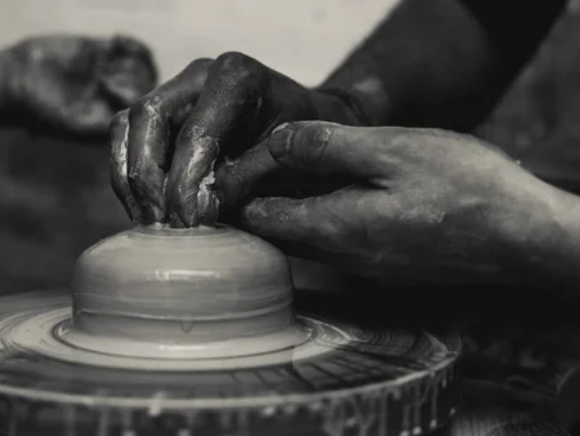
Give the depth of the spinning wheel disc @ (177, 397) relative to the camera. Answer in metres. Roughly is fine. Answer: 0.70
